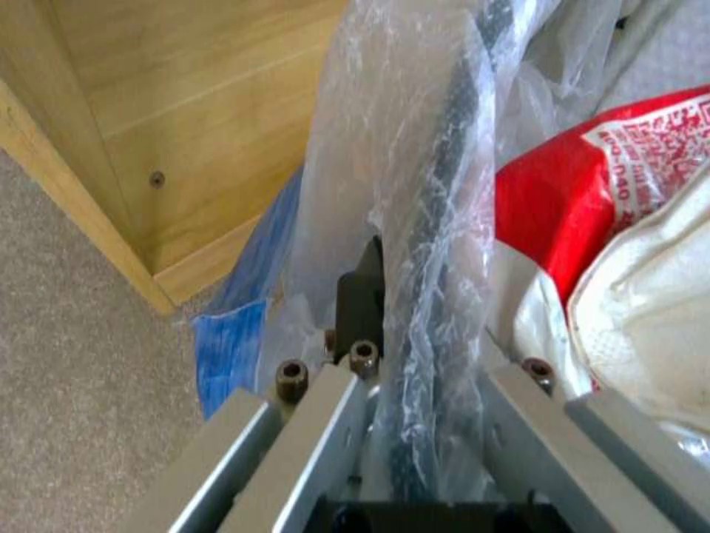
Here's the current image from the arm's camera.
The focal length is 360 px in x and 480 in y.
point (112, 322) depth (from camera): 15.2 in.
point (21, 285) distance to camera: 14.7 in.
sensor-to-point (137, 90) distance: 14.9 in.
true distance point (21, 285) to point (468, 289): 18.5 in.
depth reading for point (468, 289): 3.8 in.
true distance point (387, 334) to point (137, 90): 15.7 in.
